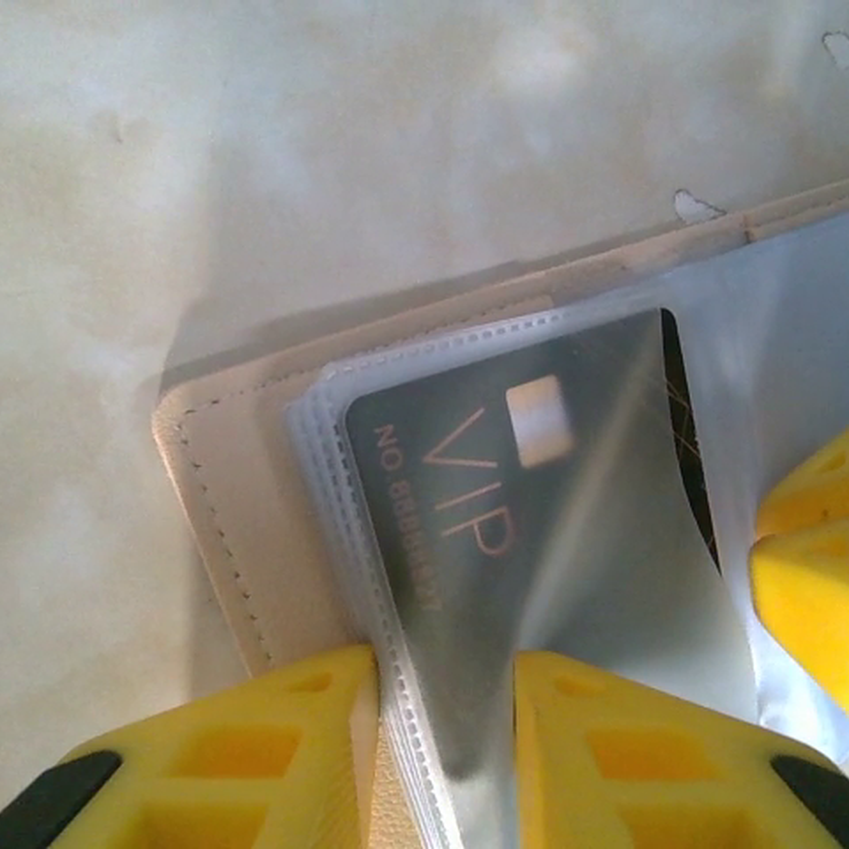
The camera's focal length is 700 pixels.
Aiming the tool tip at the dark card near (x=485, y=513) without moving forward requires 0.5 cm right and 2.1 cm up.
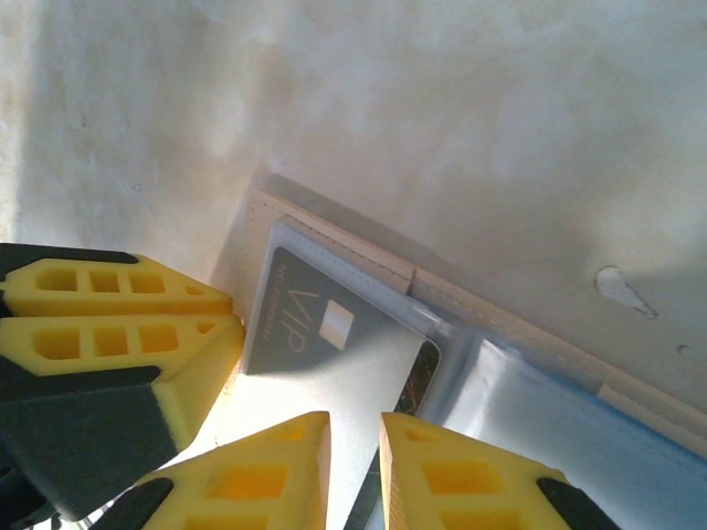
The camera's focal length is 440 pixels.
Aiming the tool tip at the card near (x=320, y=326) without moving forward requires 0.9 cm left and 1.1 cm up.
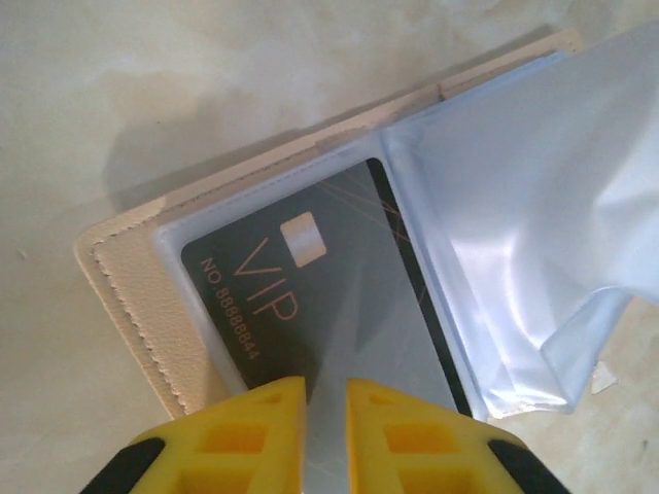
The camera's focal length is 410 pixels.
Aiming the tool tip at the dark grey card near (x=340, y=310) without moving forward requires 0.3 cm right and 1.4 cm up.
